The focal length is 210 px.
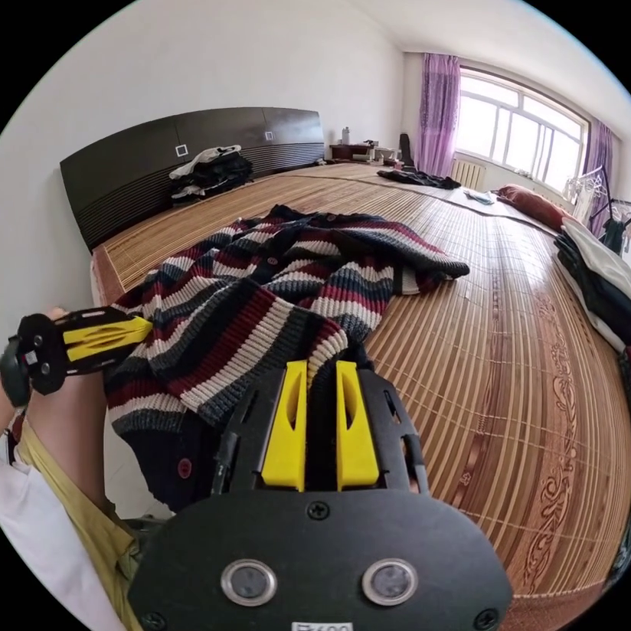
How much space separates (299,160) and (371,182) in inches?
55.08

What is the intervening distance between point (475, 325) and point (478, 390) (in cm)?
11.2

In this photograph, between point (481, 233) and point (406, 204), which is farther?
point (406, 204)

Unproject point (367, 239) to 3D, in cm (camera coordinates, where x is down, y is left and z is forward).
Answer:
(-11.5, -7.6, 30.8)

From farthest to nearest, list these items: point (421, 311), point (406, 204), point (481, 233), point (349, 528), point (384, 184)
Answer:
1. point (384, 184)
2. point (406, 204)
3. point (481, 233)
4. point (421, 311)
5. point (349, 528)

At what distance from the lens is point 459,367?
21.2cm

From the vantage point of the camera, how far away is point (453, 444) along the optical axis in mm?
151

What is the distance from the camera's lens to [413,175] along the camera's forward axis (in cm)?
110.7

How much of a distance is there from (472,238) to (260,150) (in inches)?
72.65

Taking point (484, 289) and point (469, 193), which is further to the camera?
point (469, 193)

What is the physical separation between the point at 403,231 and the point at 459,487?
364mm

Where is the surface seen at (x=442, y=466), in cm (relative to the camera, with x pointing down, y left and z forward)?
(13.1, -11.2, 13.8)

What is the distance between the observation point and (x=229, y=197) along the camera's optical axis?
0.91 meters

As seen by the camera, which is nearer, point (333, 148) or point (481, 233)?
point (481, 233)

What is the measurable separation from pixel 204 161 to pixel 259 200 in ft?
1.66

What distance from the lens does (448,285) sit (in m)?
0.33

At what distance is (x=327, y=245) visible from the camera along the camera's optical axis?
32.9 cm

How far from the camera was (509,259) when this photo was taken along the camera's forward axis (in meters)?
0.38

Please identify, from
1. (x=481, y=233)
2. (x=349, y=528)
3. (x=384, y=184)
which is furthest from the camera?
(x=384, y=184)

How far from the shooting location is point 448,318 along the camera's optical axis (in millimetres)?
270

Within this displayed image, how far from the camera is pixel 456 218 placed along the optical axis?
23.93 inches

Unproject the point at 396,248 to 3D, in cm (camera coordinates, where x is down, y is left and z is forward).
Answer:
(-10.4, -12.1, 30.7)

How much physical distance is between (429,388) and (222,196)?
1162 millimetres
